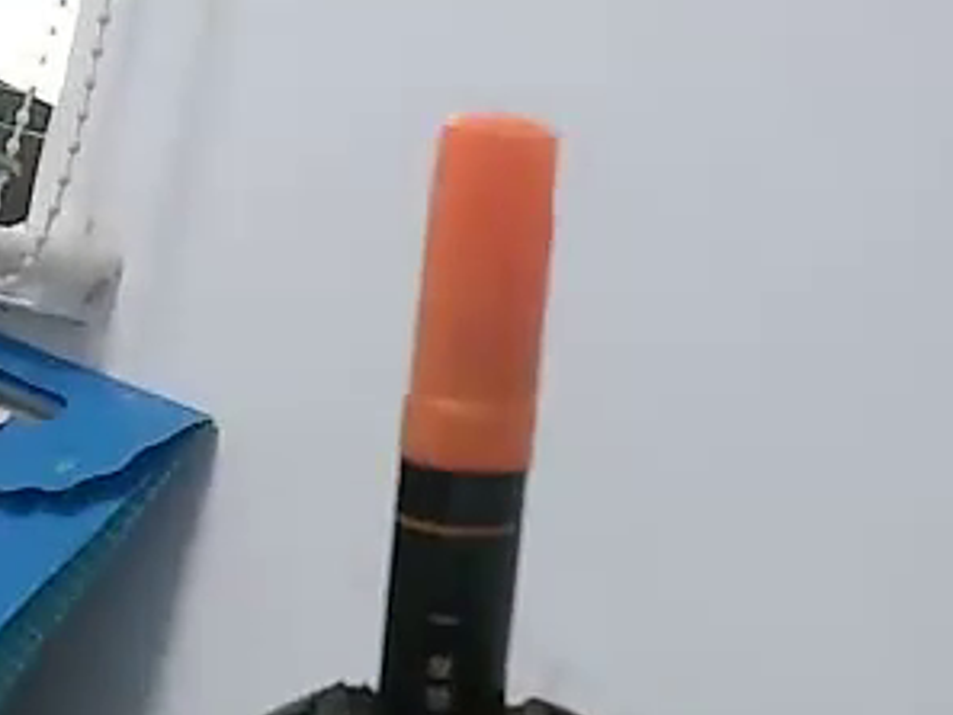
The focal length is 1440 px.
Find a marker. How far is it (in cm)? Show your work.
Pixel: (473, 412)
Edge pixels: (382, 660), (503, 674)
Apparent size = sqrt((503 - 382)^2 + (674 - 660)^2) = 122 px
Physical size: about 1.1 cm
Depth = focal length * physical size / apparent size = 1440 * 1.1 / 122 = 13.0 cm
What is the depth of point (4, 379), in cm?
62.0
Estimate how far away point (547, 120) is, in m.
0.51
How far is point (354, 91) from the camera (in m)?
0.56
